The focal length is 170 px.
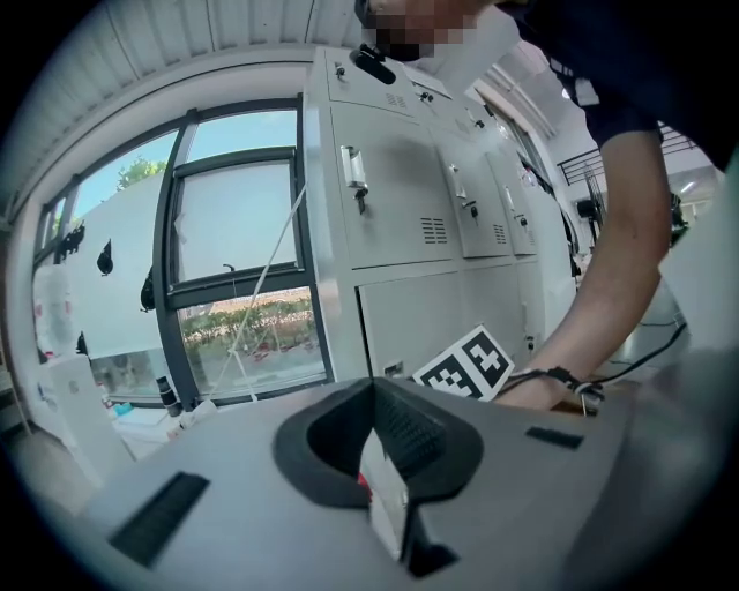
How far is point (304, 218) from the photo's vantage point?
81.1 centimetres

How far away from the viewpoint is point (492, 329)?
0.41m

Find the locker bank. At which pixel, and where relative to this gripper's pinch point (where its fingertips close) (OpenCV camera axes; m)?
(416,219), offset (0.084, -0.205, 0.222)

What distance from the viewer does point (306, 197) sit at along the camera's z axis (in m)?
0.79

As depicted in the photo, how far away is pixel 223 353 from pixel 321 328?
1.834 ft

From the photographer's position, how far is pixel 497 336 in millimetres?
421

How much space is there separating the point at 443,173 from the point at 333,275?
36.9cm

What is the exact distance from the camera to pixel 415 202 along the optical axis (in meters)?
0.33

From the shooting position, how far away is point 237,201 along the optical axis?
0.71 m

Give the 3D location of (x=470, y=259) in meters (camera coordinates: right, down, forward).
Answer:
(0.240, -0.086, 0.384)

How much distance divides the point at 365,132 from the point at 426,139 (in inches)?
6.77

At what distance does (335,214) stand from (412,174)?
203 mm

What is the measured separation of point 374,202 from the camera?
0.30 meters

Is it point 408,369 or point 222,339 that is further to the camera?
point 222,339

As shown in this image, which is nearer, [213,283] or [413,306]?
[413,306]

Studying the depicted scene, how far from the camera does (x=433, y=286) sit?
34.2cm

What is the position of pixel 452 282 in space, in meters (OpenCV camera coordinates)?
(0.177, -0.027, 0.360)

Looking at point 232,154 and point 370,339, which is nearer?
point 370,339
